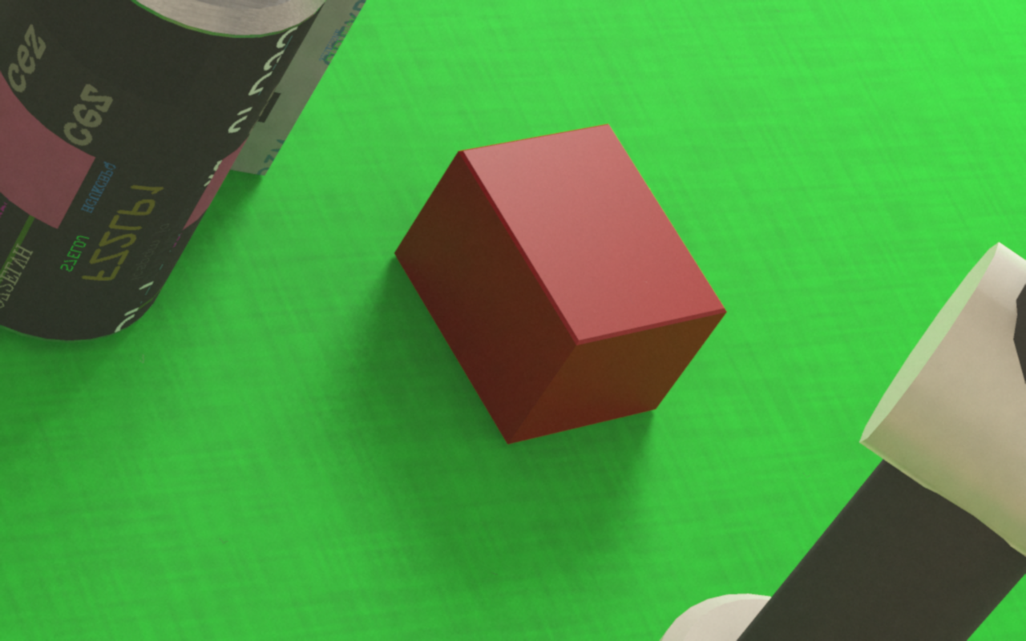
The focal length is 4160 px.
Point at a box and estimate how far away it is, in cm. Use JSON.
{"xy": [558, 282], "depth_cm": 101.6}
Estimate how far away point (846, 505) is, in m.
0.932
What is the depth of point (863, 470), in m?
1.083
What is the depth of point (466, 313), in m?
1.040
